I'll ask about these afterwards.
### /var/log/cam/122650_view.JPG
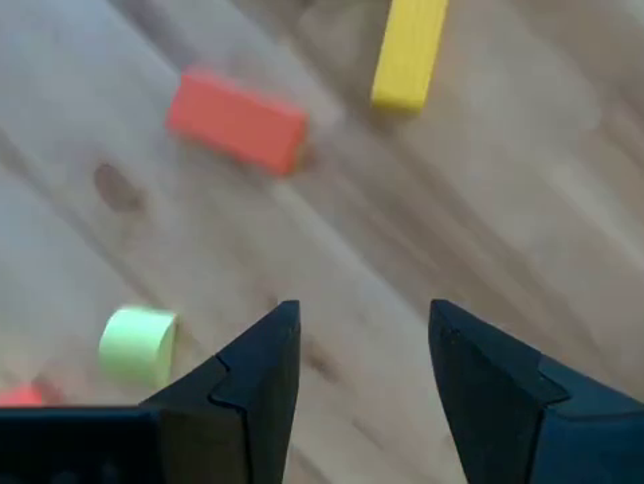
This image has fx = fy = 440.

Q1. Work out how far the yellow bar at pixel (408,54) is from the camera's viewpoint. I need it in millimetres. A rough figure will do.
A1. Looks like 194 mm.

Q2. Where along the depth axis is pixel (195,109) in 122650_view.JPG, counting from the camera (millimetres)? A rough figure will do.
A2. Estimated at 204 mm.

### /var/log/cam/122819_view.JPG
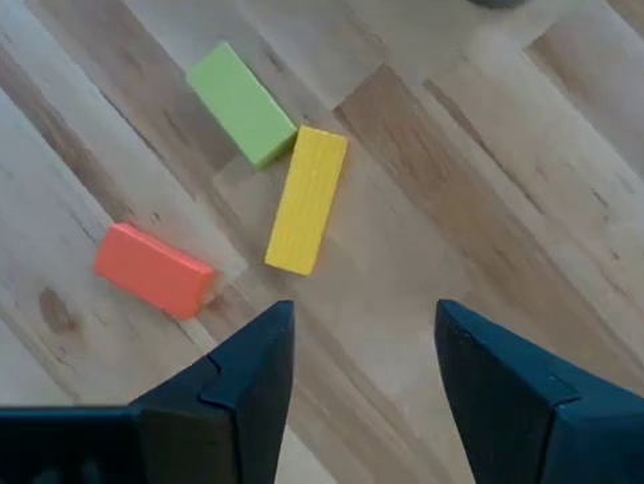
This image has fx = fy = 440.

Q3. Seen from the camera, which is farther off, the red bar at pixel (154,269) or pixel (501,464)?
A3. The red bar at pixel (154,269) is the farther one.

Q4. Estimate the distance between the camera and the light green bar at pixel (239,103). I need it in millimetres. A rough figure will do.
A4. About 224 mm.

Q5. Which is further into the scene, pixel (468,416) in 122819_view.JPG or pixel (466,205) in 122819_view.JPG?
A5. It would be pixel (466,205) in 122819_view.JPG.

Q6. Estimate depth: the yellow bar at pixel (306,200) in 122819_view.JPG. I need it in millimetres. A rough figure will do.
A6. 223 mm or so.

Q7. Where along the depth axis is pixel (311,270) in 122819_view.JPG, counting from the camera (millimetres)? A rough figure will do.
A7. Maybe 228 mm.

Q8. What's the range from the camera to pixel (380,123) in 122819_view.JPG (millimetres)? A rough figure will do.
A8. The camera is 230 mm from pixel (380,123) in 122819_view.JPG.

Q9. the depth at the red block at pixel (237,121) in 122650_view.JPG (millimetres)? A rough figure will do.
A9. Roughly 202 mm.

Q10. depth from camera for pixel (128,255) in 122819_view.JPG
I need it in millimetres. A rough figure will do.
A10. Around 237 mm.

